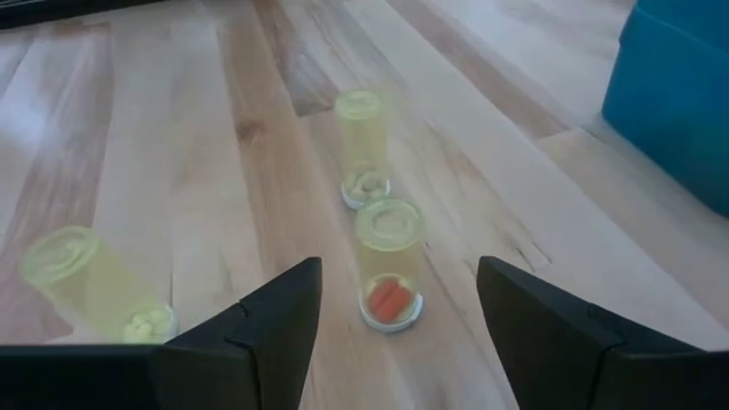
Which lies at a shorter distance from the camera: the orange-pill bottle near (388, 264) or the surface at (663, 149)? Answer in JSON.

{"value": "orange-pill bottle near (388, 264)"}

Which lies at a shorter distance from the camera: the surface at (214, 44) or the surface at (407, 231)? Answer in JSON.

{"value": "surface at (407, 231)"}

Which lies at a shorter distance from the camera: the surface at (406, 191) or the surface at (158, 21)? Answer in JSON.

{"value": "surface at (406, 191)"}

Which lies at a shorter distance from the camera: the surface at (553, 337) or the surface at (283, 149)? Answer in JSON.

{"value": "surface at (553, 337)"}

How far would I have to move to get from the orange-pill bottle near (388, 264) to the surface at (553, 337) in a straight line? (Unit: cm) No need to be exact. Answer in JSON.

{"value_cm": 6}

